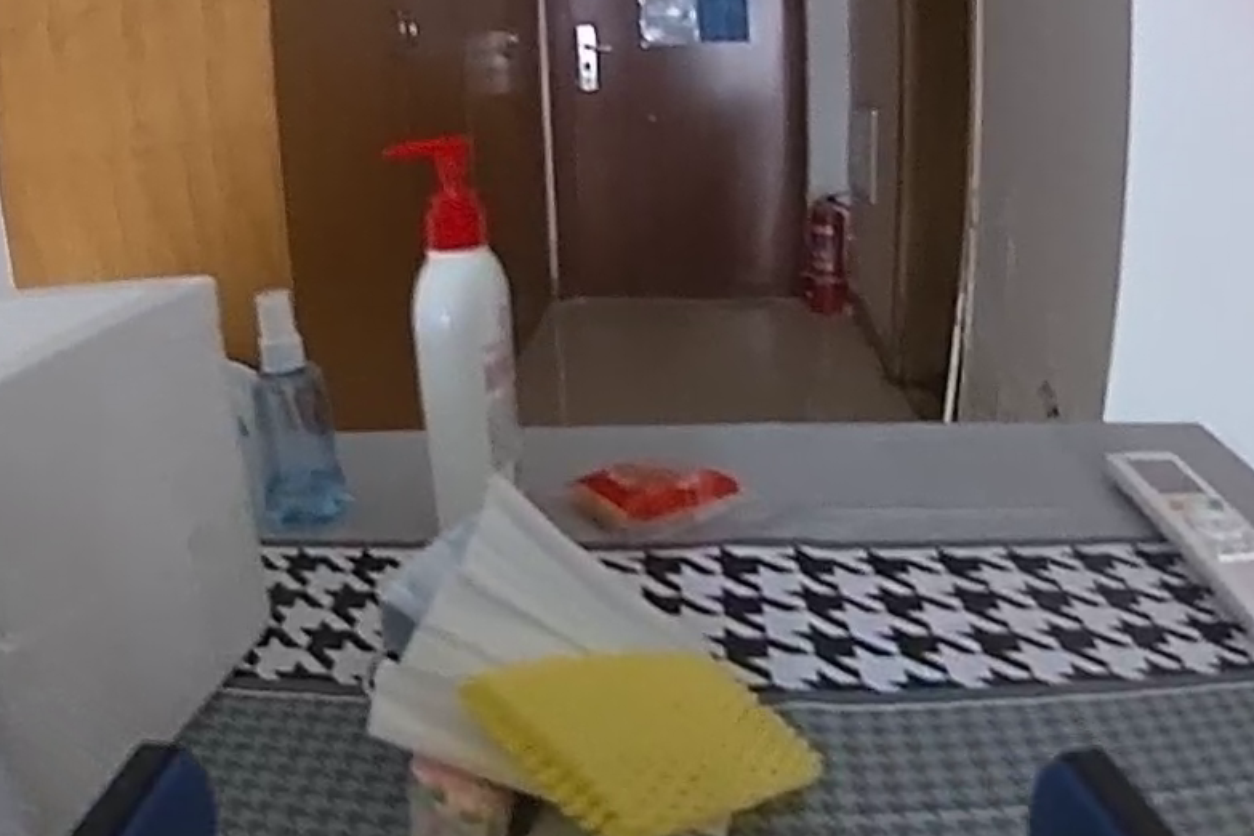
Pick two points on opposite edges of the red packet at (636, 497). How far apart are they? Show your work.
Physical size ~ 8.7 cm
Endpoints: (570, 497), (734, 497)
Size in the image = 734 - 570 = 164 px
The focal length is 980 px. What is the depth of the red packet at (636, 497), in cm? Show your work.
Depth = focal length * physical size / size in the image = 980 * 8.7 / 164 = 52.0 cm
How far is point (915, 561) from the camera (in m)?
0.46
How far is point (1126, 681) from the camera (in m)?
0.36
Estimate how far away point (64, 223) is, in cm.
148.5
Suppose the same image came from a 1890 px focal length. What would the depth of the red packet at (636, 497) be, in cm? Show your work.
Depth = focal length * physical size / size in the image = 1890 * 8.7 / 164 = 100.3 cm
